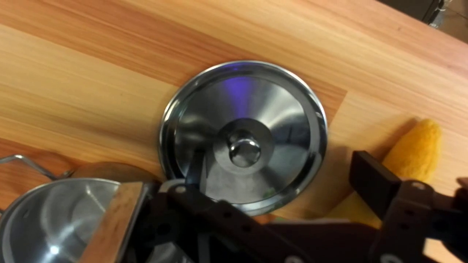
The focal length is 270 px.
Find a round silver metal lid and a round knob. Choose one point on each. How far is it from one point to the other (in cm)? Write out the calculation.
Round silver metal lid: at (244, 113), depth ≈ 15.1 cm
Round knob: at (244, 147), depth ≈ 15.3 cm
Offset across the image ≈ 1.9 cm
Depth offset = 15.3 - 15.1 = 0.2 cm
Total distance = sqrt(offset across the image^2 + depth offset^2) = sqrt(1.9^2 + 0.2^2) = 1.9 cm
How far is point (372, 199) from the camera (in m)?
0.14
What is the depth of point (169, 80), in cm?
14.3
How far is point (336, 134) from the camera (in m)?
0.16
